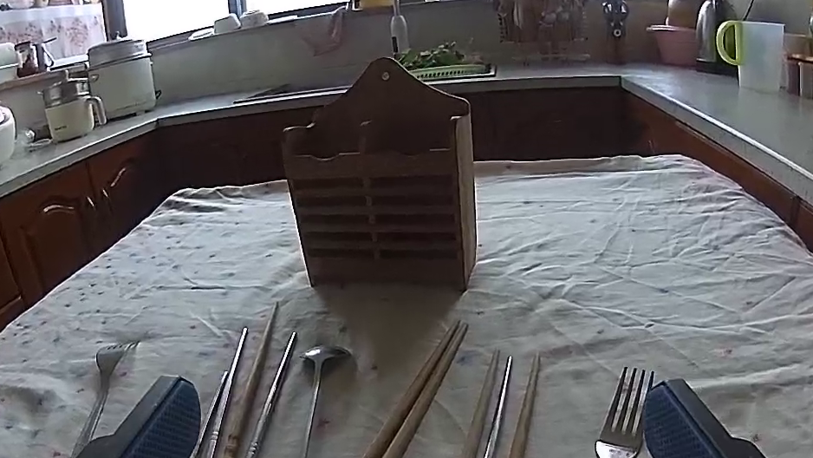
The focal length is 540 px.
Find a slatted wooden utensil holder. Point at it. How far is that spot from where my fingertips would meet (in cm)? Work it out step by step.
Where the fingertips would meet: at (423, 373), depth ≈ 12.9 cm
Slatted wooden utensil holder: at (381, 176), depth ≈ 41.7 cm
Ahead = object depth - fingertip depth = 41.7 - 12.9 = 28.8 cm
Right of the fingertips ≈ -3.0 cm
Down from the fingertips ≈ -7.5 cm
Straight-line distance = sqrt(ahead^2 + right^2 + down^2) = sqrt(28.8^2 + (-3.0)^2 + (-7.5)^2) = 29.9 cm
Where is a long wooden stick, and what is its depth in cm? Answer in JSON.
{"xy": [376, 447], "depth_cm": 27.0}
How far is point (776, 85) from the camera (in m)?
0.992
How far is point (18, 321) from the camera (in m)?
0.432
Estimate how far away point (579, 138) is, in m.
1.410
